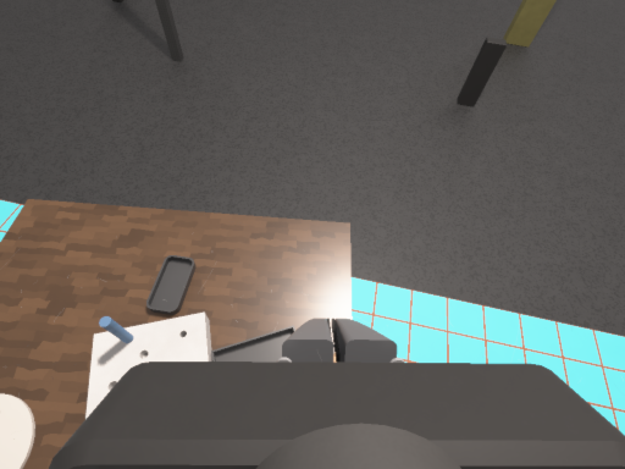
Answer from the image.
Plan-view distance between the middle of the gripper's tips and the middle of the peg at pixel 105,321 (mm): 182 millimetres
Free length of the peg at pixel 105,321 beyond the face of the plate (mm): 52 millimetres
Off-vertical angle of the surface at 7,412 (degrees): 90 deg
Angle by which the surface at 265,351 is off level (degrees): 0 deg
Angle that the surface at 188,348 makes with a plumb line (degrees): 90 deg
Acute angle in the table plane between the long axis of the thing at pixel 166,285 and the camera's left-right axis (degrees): 82 deg
